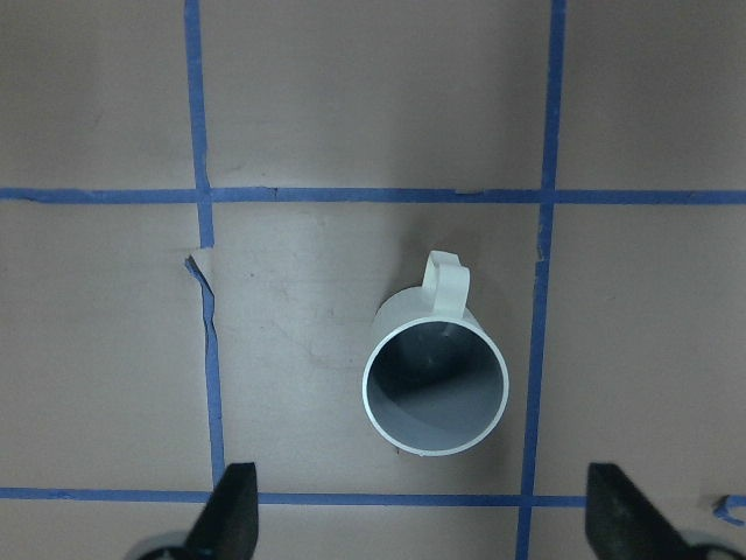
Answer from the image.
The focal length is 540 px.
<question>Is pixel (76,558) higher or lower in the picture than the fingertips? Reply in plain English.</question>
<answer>In the picture, pixel (76,558) appears lower than the fingertips.</answer>
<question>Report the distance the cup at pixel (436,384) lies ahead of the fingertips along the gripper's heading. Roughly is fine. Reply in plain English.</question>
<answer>Estimated 227 millimeters.</answer>
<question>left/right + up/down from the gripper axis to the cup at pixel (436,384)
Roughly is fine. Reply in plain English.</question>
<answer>It's 29 millimeters to the right and 42 millimeters down.</answer>
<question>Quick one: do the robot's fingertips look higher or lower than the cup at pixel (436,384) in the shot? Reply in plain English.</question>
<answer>In the shot, the robot's fingertips appear lower than the cup at pixel (436,384).</answer>
